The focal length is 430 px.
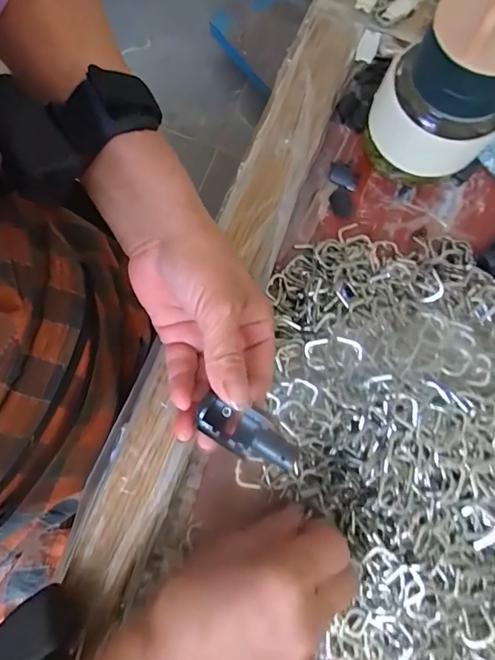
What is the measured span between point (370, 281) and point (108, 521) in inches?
8.44

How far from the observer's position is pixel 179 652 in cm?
19.8

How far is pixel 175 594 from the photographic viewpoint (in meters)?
0.22

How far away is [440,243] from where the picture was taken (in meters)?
0.32

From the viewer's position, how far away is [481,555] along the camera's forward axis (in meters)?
0.25

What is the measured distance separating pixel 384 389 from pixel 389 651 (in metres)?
0.15

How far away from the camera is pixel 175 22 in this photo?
140.5 centimetres

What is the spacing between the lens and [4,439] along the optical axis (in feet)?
0.89

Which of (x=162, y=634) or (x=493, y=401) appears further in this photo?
(x=493, y=401)

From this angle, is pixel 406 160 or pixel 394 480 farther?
pixel 406 160

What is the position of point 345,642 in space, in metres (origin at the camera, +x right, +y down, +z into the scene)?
(0.055, 0.176, 0.263)

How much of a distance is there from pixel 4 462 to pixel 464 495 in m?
0.28

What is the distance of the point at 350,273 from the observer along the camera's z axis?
11.08 inches

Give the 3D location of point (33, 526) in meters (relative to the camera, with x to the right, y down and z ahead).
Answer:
(-0.162, 0.147, 0.334)

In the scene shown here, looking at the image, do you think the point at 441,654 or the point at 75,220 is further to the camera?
the point at 75,220

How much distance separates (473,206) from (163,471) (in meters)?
0.29

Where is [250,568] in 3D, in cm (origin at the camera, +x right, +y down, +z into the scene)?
(0.1, 11.2, 21.4)

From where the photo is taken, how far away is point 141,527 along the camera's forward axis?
26.0cm

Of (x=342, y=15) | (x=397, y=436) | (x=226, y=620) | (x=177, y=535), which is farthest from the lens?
(x=342, y=15)

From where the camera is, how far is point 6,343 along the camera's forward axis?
0.787 feet

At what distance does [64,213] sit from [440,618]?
36.9 centimetres

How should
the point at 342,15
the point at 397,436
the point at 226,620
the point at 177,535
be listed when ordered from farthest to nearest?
the point at 342,15 > the point at 177,535 > the point at 397,436 > the point at 226,620
